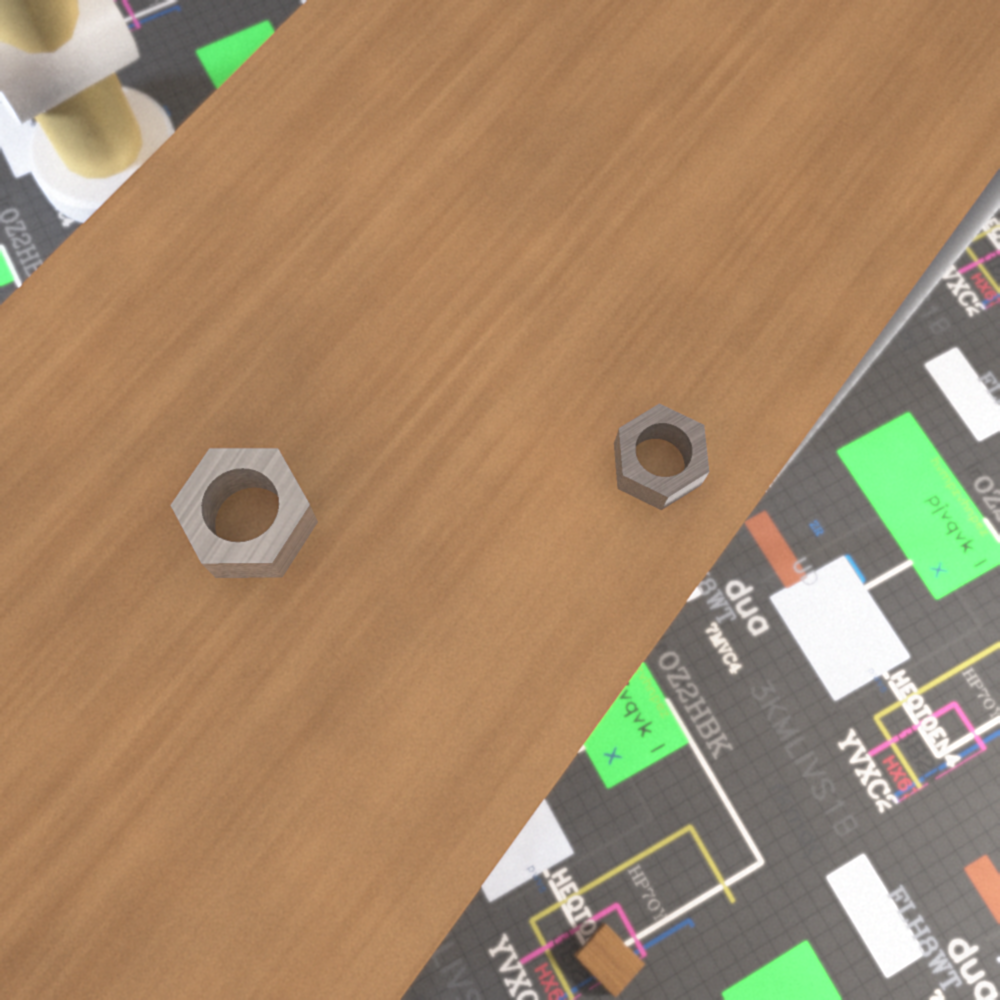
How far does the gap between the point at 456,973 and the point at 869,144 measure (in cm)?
68.7

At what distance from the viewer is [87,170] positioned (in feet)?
3.082

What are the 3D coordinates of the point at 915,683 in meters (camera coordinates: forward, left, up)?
(0.873, -0.325, -0.144)

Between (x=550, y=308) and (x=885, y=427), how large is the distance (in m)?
0.737

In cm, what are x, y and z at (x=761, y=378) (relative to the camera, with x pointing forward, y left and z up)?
(26.5, -6.2, 2.9)

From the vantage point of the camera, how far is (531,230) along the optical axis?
0.275m

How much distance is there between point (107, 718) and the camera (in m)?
0.238

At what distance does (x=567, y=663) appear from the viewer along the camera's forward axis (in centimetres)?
24.4

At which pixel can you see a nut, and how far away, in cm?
(227, 481), 24.6 cm

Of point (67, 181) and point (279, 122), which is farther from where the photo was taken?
point (67, 181)

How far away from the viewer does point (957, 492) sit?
0.921 m

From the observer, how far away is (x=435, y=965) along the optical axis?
80.5 cm

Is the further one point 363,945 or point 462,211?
point 462,211

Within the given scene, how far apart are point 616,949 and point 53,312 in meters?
0.671

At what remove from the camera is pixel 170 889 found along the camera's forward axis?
0.748 feet

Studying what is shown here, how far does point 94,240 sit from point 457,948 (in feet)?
2.185

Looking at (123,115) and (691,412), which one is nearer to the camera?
(691,412)

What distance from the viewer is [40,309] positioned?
266 millimetres
